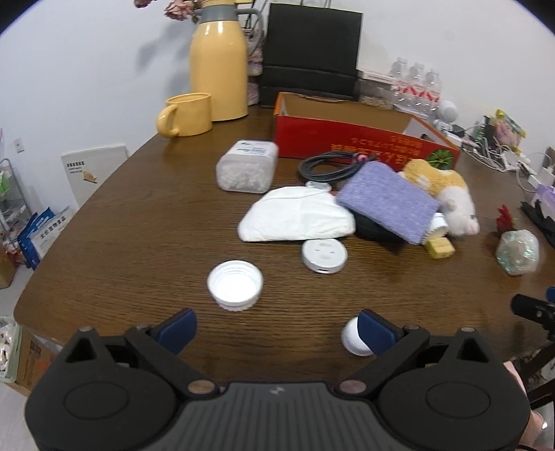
The vector from the desk at (139, 222) to the round white disc at (324, 256) has a length of 20.5 cm.
The camera is separated from the upturned white cap at (235, 284) by 19.1 cm.
From where the picture was taken, the desk at (139, 222) is about 26.2 cm away.
The difference in camera distance, the open red box at (347, 139) minus the purple pouch at (387, 203), is 11.4 cm.
The z-distance from the camera to the round white disc at (324, 256) is 22.7 cm.
The folded white cloth at (295, 219) sits 25.0 cm from the camera.
